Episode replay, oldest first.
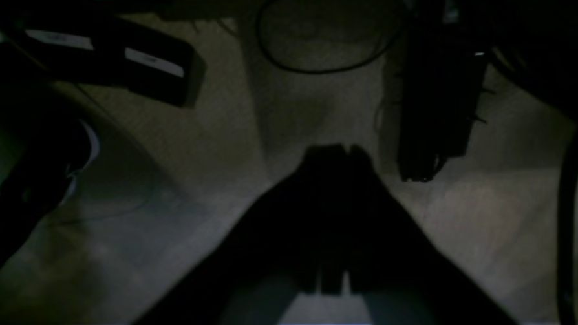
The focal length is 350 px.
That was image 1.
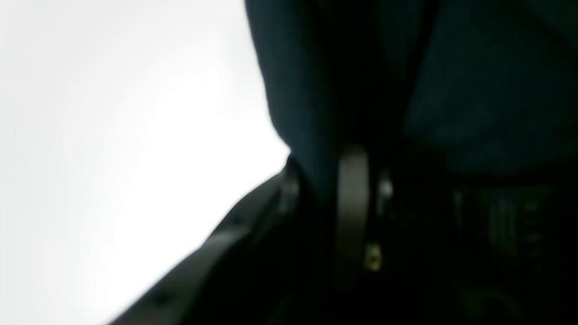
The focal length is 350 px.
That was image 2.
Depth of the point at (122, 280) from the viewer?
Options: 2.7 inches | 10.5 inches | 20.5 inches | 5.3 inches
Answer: 5.3 inches
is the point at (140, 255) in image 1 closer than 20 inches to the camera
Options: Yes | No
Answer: No
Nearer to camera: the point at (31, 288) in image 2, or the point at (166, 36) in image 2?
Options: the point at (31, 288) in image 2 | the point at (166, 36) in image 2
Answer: the point at (166, 36) in image 2
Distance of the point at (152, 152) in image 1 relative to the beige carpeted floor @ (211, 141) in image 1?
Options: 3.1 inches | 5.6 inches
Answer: 5.6 inches
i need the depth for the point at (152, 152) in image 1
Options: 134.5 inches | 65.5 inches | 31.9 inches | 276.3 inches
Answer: 31.9 inches
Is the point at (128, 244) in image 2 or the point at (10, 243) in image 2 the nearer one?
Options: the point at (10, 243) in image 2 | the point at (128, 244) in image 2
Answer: the point at (128, 244) in image 2
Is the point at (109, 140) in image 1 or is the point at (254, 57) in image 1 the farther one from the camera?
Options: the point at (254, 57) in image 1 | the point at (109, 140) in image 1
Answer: the point at (109, 140) in image 1
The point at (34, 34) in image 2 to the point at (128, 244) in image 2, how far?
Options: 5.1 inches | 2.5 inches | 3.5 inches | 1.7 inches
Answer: 3.5 inches
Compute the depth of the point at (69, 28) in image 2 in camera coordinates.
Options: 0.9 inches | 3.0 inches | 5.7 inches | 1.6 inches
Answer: 5.7 inches
